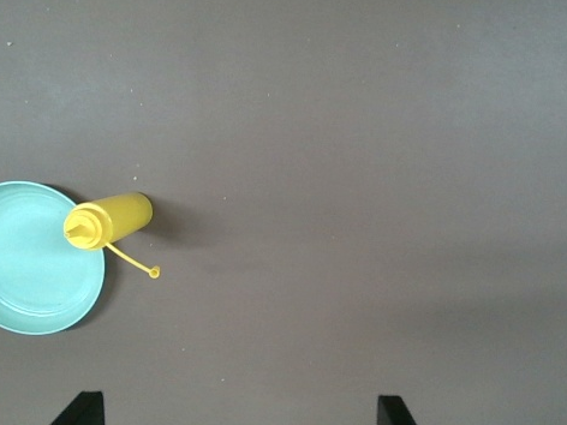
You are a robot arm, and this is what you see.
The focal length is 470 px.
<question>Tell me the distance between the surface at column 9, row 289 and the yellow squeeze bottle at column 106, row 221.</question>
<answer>~0.248 m</answer>
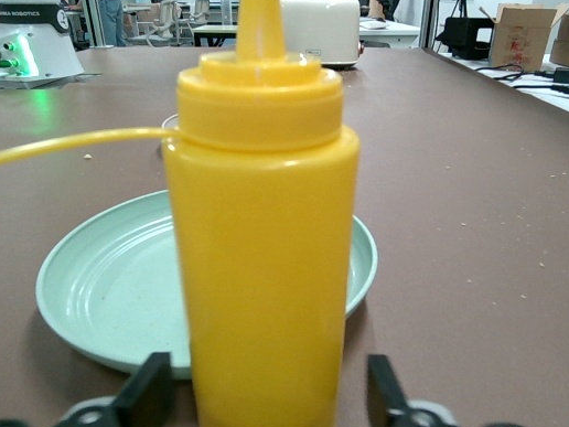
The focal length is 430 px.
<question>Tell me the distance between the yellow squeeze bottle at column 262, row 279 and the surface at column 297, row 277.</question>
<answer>~0.007 m</answer>
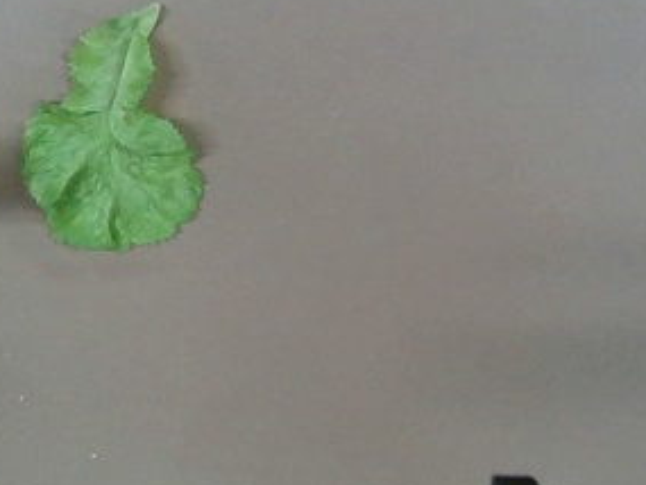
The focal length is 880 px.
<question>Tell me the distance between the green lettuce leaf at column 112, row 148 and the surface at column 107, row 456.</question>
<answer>~0.229 m</answer>
